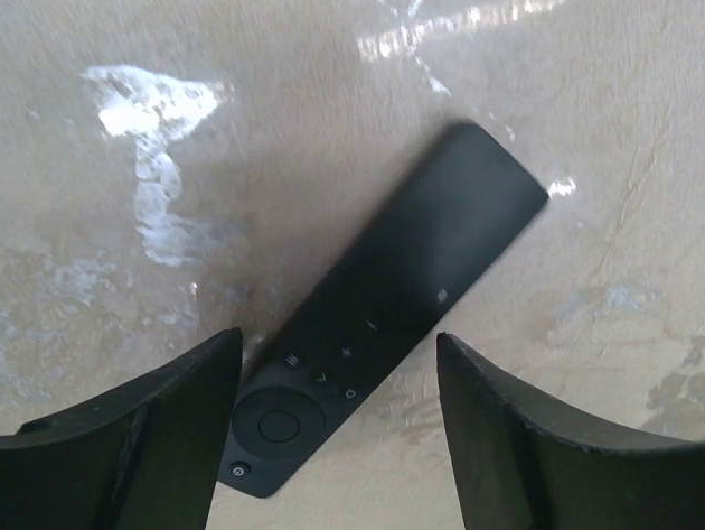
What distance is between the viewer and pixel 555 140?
13.5cm

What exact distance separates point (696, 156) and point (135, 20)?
0.174 m

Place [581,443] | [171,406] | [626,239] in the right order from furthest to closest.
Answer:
[626,239], [171,406], [581,443]

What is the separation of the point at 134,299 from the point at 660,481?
0.143 m

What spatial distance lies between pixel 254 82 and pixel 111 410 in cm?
8.9

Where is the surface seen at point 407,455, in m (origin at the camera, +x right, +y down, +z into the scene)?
(0.023, 0.079, 0.180)

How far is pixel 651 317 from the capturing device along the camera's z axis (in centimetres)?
16.5

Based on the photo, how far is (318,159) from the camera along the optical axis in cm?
13.0

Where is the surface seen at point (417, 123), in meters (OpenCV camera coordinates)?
(0.019, -0.042, 0.129)

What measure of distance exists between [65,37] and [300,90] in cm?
6.1

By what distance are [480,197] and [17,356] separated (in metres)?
0.160

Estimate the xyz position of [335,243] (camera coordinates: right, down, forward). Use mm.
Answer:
(-6, -7, 141)

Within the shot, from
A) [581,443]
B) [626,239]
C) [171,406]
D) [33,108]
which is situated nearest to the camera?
[581,443]

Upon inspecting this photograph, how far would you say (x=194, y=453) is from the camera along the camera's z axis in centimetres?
10.5

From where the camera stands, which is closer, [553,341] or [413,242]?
[413,242]

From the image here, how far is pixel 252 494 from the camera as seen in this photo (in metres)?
0.164

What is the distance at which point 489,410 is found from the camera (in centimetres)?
8.9

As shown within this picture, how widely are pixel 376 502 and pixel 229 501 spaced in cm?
6.3

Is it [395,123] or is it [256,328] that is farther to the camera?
[256,328]

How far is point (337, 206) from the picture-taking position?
0.136m

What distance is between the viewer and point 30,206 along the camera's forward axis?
0.128 m

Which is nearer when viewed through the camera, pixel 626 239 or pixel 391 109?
pixel 391 109

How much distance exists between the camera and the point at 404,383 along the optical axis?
16.5 cm
